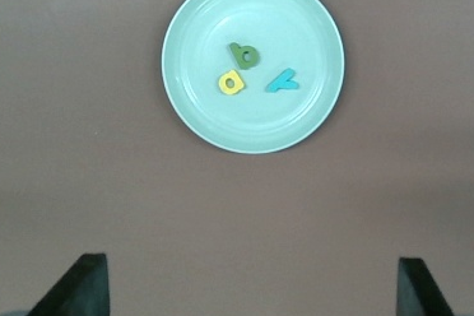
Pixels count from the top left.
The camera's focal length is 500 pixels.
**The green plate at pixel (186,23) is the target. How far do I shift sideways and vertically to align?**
9.9 cm to the left and 8.7 cm up in the gripper frame.

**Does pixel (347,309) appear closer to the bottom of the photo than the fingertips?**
Yes.

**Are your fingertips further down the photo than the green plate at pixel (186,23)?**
Yes.

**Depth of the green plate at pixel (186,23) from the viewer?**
I'd estimate 54.0 cm.

